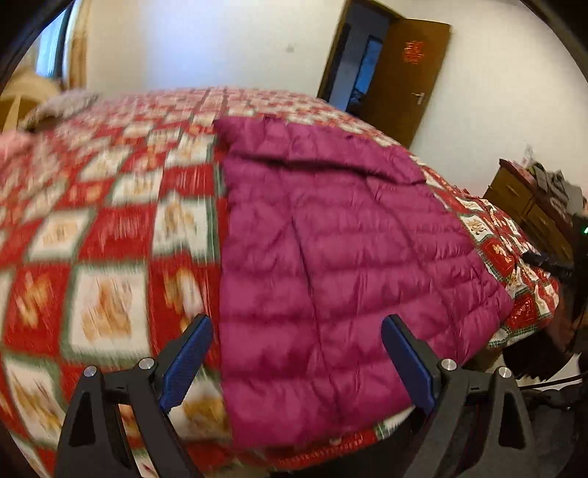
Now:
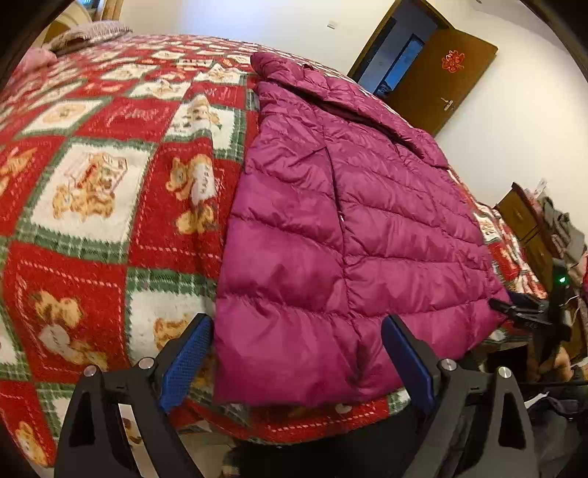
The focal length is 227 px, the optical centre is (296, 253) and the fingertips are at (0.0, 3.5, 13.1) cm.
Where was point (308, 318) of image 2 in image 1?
[291, 386]
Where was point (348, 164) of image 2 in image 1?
[314, 232]
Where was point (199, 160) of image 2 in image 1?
[182, 274]
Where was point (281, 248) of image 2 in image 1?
[262, 339]
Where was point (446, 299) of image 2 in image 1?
[422, 334]
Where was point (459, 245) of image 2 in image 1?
[440, 268]
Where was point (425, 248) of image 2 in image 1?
[397, 292]
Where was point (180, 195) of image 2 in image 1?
[177, 309]
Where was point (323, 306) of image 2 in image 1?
[303, 374]
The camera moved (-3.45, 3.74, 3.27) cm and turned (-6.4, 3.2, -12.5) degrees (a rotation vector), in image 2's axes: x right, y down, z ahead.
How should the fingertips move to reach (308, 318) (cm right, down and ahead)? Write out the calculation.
Same point in image 1: (291, 386)
Lens distortion: too large to triangulate
Depth by eye ≈ 10.9 cm
Right of the camera = (x - centre x) * depth / focal length = (308 - 296) * 10.9 / 227 = 0.6 cm
Down from the camera = (y - centre y) * depth / focal length = (318 - 253) * 10.9 / 227 = 3.1 cm
Offset = (right, down, depth) - fingertips = (0.6, 3.1, 10.9) - (0.0, 3.5, 13.1) = (0.6, -0.4, -2.2) cm
Between the fingers? yes
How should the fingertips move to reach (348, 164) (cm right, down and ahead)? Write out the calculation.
Same point in image 1: (314, 232)
Lens distortion: too large to triangulate
Depth by eye ≈ 18.9 cm
Right of the camera ≈ 4.7 cm
Down from the camera ≈ -8.0 cm
Offset = (right, down, depth) - fingertips = (4.7, -8.0, 18.9) - (0.0, 3.5, 13.1) = (4.7, -11.5, 5.8) cm
Between the fingers? no
